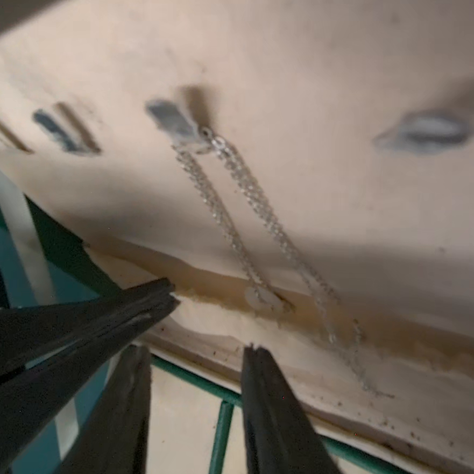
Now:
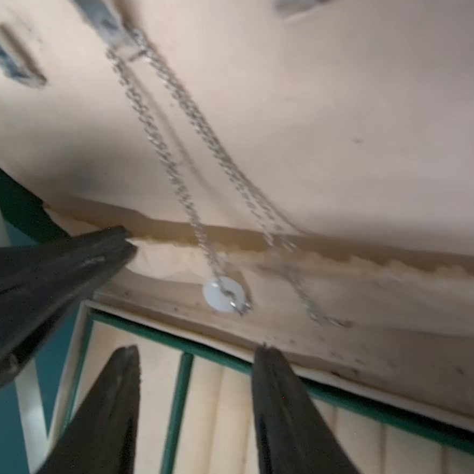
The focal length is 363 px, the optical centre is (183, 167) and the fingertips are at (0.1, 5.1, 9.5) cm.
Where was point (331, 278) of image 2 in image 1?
[393, 365]
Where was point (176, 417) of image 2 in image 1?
[217, 459]
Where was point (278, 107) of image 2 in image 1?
[358, 213]
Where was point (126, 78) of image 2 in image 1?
[190, 165]
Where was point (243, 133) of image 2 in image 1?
[312, 226]
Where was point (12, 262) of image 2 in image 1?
[62, 322]
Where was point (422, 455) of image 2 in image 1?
out of view
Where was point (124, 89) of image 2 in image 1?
[186, 172]
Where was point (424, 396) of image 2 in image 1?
out of view
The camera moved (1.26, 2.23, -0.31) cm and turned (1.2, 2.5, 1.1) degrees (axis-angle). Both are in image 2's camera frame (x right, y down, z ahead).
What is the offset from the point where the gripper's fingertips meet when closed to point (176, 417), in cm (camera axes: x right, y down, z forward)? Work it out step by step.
In image 1: (217, 459)
Lens distortion: small
Corrected for the turn = (217, 459) rotated by (-1.2, -2.5, -1.1) degrees = (207, 470)
Shift in y = 470 - 417 = 53 px
Pixels from centre = 470 - 167 = 303 px
Depth = (focal length * move down - pixels from centre * move ahead) / shift = (363 * 2.23 - 303 * (-0.31)) / 53 = (809.49 - (-93.93)) / 53 = 903.42 / 53 = 17.0 cm
Right of the camera: about -0.3 cm
Down from the camera: about 10.9 cm
Offset = (right, down, depth) - fingertips = (-0.3, 10.9, 17.0) - (0.1, 5.1, 9.5) = (-0.4, 5.8, 7.5) cm
Would the fingertips close on that exact spot? no
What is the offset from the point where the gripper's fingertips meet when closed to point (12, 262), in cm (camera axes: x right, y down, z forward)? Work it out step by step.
In image 1: (62, 322)
Lens distortion: small
Corrected for the turn = (62, 322) rotated by (-1.2, -2.5, -1.1) degrees = (46, 336)
Shift in y = 336 - 262 = 74 px
Pixels from centre = 336 - 167 = 169 px
Depth = (focal length * move down - pixels from centre * move ahead) / shift = (363 * 2.23 - 169 * (-0.31)) / 74 = (809.49 - (-52.39)) / 74 = 861.88 / 74 = 11.6 cm
Right of the camera = (x - centre x) * depth / focal length = (12 - 183) * 11.6 / 363 = -5.5 cm
Down from the camera = (y - centre y) * depth / focal length = (262 - 167) * 11.6 / 363 = 3.0 cm
Offset = (right, down, depth) - fingertips = (-5.5, 3.0, 11.6) - (0.1, 5.1, 9.5) = (-5.6, -2.1, 2.1) cm
Would the fingertips close on that exact spot? no
